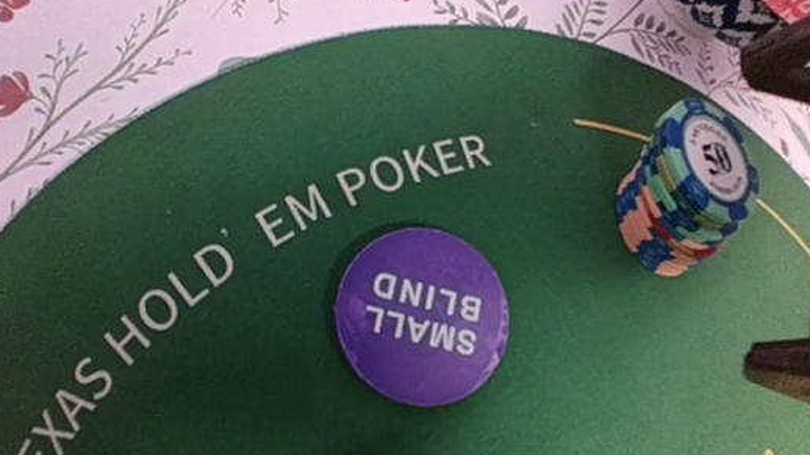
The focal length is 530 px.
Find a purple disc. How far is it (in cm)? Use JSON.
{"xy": [419, 315], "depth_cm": 13.6}
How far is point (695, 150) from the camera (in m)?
0.136
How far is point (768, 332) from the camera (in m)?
0.184
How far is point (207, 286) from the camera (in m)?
0.124
